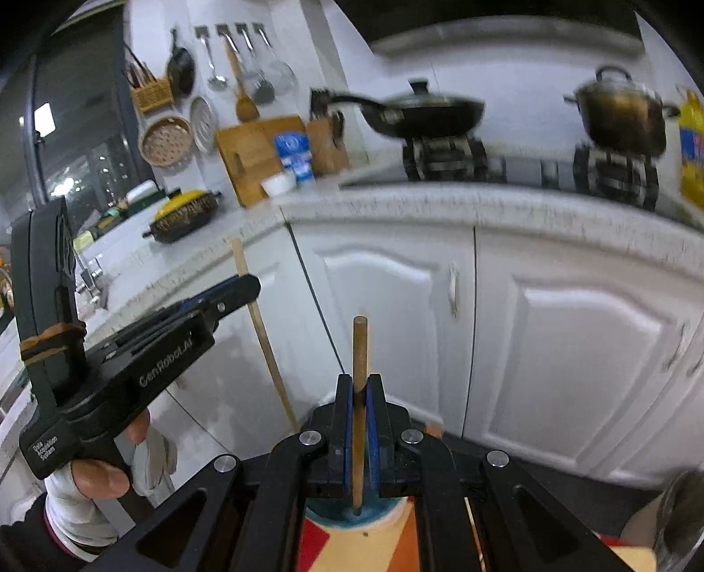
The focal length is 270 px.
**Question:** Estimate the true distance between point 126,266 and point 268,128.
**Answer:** 70.5 centimeters

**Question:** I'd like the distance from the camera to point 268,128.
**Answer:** 81.2 centimeters

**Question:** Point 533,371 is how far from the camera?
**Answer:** 43.1 centimeters

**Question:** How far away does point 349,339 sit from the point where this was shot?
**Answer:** 79.1 centimeters

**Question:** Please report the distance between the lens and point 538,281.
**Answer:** 35.4 centimeters

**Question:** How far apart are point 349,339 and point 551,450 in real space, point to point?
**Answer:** 67.4 centimeters

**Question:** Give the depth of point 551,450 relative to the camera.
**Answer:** 48.0 centimeters

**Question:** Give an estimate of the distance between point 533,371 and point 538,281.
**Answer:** 20.0 centimeters

